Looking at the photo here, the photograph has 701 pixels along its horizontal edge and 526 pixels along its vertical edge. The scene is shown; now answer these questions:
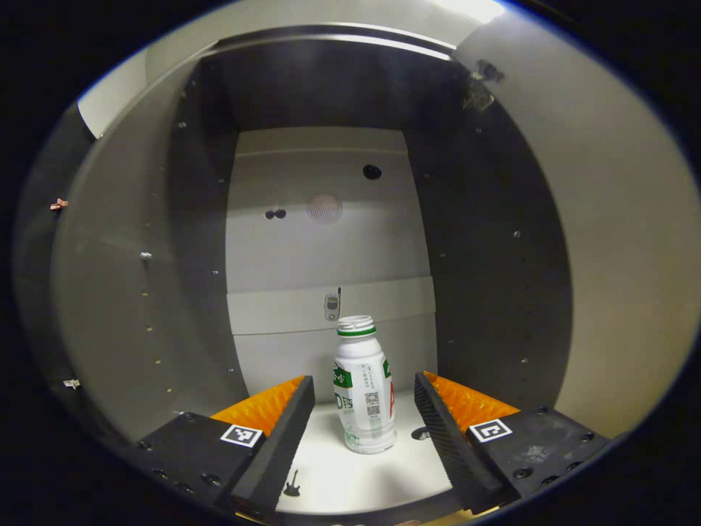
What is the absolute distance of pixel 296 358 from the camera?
0.35 meters

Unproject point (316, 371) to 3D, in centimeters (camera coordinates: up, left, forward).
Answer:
(-20.8, 5.9, 35.5)

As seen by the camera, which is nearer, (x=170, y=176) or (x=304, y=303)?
(x=170, y=176)

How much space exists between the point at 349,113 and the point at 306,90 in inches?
4.49

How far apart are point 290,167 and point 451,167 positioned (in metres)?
0.28

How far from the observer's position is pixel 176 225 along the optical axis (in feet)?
0.63

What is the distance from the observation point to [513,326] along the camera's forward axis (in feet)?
0.70

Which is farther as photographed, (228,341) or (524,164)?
(228,341)

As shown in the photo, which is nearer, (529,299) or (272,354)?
(529,299)

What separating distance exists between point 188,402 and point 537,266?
376 millimetres

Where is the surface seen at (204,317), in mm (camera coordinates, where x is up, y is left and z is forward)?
(-76, 183, 244)

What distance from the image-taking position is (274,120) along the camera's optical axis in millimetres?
364

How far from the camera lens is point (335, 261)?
0.38 m

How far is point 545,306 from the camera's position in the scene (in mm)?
167

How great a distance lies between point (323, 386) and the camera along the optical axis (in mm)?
352

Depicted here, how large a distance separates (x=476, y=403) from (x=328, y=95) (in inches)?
18.35

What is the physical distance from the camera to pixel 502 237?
0.753ft

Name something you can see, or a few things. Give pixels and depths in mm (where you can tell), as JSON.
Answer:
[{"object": "white bottle", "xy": [365, 387], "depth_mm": 207}, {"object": "pale shelf", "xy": [360, 478]}]
